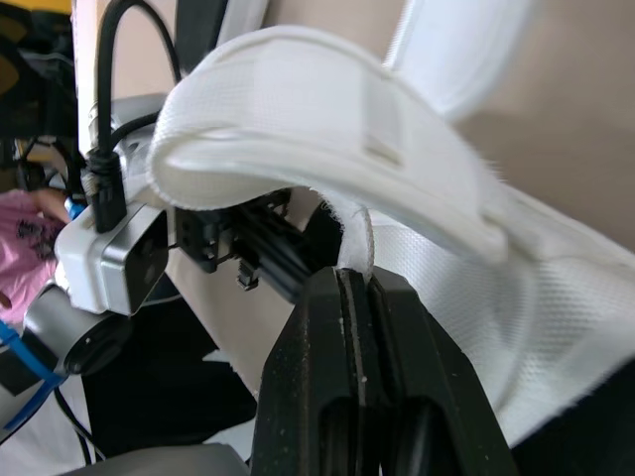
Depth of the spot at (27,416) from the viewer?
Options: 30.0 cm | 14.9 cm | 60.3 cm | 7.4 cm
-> 30.0 cm
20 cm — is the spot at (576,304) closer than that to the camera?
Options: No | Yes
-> Yes
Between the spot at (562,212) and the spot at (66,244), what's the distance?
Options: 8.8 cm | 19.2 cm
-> 19.2 cm
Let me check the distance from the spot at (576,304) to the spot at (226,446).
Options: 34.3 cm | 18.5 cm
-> 34.3 cm
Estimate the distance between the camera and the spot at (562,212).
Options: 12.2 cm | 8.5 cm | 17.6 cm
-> 12.2 cm
